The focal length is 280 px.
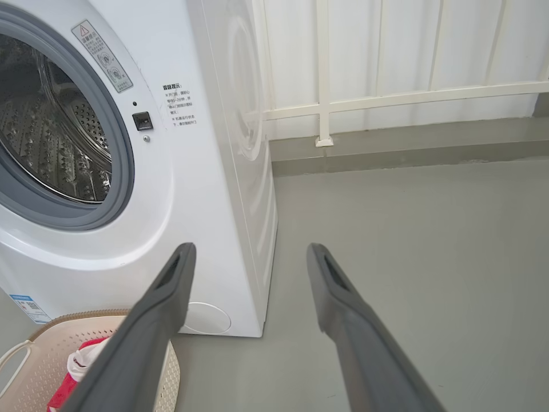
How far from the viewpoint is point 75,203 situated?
0.493 metres

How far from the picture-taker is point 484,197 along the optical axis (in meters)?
0.894

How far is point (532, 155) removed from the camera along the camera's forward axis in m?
1.052

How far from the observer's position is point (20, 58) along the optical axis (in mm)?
499

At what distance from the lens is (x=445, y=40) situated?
1.065 metres

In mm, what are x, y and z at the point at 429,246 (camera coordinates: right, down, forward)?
(385, 103, 753)

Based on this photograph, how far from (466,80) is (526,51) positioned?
21.4 cm

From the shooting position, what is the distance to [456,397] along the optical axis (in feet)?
1.542

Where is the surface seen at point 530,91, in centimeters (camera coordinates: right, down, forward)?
(95.9, -43.1, 112.5)

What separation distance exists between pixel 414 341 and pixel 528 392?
0.170 meters

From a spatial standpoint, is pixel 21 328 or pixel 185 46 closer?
pixel 185 46

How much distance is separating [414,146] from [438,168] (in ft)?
0.386

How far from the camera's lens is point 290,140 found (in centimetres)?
126.1

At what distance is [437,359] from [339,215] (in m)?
0.460

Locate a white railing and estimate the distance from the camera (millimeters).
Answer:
(390, 100), 1139 millimeters

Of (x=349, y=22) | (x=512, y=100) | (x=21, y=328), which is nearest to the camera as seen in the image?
(x=21, y=328)

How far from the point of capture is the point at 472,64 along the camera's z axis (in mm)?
1110

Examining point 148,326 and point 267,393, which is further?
point 267,393
